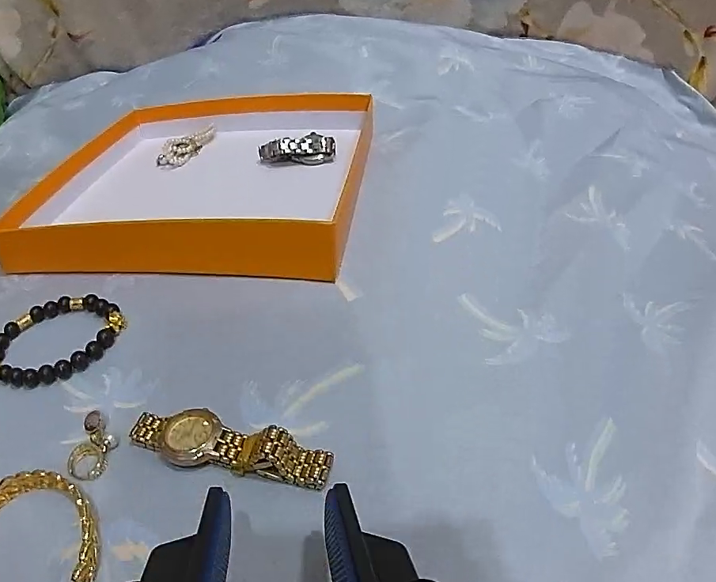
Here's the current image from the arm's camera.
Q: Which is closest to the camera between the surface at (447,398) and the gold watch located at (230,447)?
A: gold watch located at (230,447)
